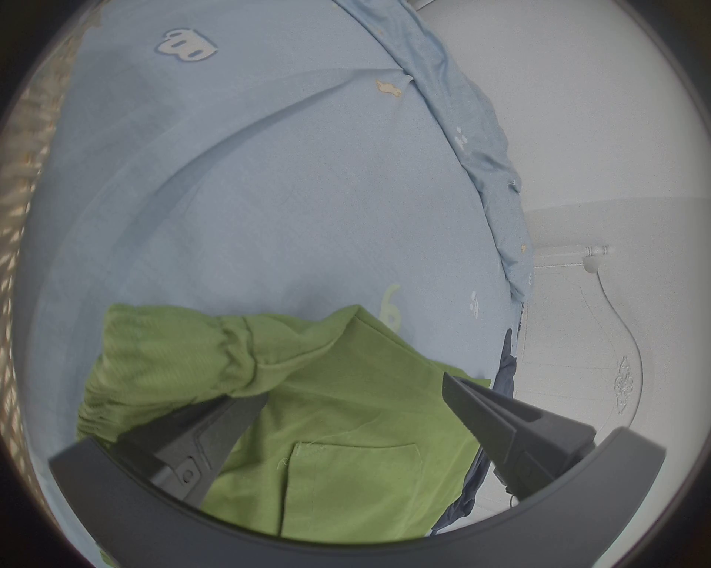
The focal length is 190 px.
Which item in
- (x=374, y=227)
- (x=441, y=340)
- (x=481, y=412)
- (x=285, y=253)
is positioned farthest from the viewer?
(x=441, y=340)

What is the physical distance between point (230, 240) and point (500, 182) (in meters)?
0.471

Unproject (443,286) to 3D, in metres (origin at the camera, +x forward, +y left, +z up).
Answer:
(0.192, -0.093, -0.001)

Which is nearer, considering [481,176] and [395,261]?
[395,261]

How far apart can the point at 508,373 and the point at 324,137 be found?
2.127 feet

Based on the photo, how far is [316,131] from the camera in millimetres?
98

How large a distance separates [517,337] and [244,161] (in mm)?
1065

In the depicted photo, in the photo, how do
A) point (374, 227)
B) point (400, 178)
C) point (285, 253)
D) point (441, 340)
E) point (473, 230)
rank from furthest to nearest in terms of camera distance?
point (473, 230), point (441, 340), point (400, 178), point (374, 227), point (285, 253)

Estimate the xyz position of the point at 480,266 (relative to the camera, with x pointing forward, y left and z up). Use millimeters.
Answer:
(291, -213, 31)

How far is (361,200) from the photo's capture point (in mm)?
120

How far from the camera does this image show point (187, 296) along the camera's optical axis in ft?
0.196

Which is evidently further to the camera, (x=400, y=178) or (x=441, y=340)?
(x=441, y=340)

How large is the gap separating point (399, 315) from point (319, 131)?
138 millimetres

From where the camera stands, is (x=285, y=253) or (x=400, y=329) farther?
(x=400, y=329)

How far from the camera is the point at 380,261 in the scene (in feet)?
0.423

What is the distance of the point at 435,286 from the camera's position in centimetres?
17.9

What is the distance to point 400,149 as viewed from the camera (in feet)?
0.506

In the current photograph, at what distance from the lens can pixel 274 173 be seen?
83mm

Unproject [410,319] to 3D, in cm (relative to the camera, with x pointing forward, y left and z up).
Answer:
(15.0, -4.4, -2.8)

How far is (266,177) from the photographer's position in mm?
80

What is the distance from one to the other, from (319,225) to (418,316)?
11.1 centimetres

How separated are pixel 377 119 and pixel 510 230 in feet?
1.434

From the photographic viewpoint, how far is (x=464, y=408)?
0.069m
